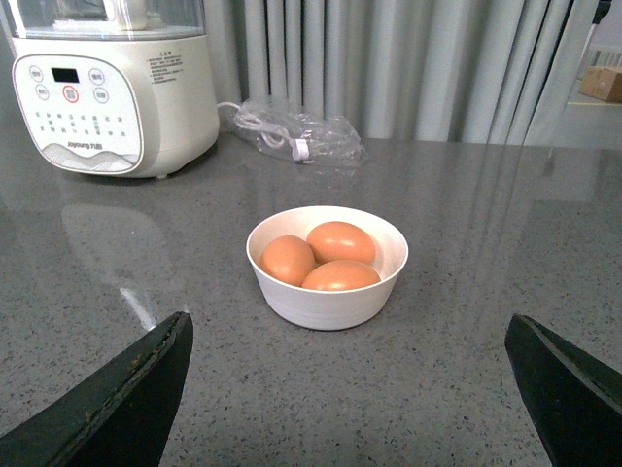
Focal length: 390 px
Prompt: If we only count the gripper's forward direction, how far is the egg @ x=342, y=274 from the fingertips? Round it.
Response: 14 centimeters

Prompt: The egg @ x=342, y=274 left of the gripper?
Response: no

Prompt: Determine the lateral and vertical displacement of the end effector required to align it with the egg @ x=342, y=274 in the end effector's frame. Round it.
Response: 1 centimeter right; 8 centimeters down

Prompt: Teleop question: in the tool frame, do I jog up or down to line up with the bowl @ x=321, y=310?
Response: down

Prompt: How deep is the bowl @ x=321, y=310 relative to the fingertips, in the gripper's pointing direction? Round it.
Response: 12 centimeters

